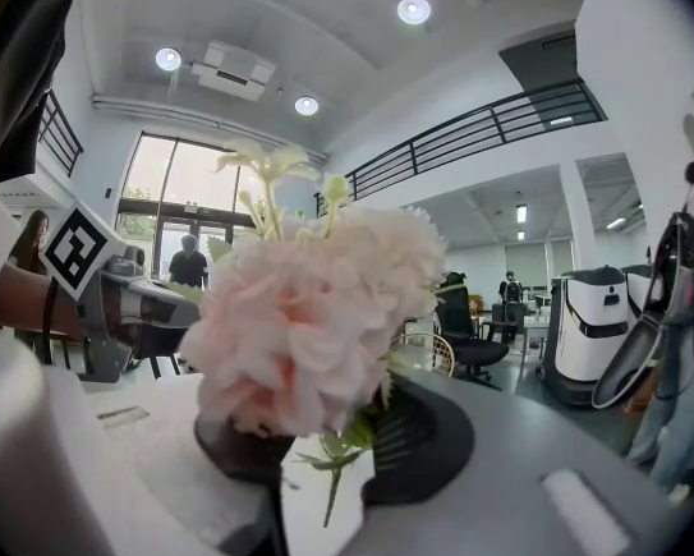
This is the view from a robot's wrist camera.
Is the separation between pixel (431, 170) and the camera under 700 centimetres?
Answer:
yes
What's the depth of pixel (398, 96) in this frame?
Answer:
316.1 centimetres
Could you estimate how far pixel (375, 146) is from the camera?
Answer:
376.9 centimetres
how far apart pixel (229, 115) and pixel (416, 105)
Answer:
425.3 centimetres
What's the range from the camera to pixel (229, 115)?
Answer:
324.0 centimetres
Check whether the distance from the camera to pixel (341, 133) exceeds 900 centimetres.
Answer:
no
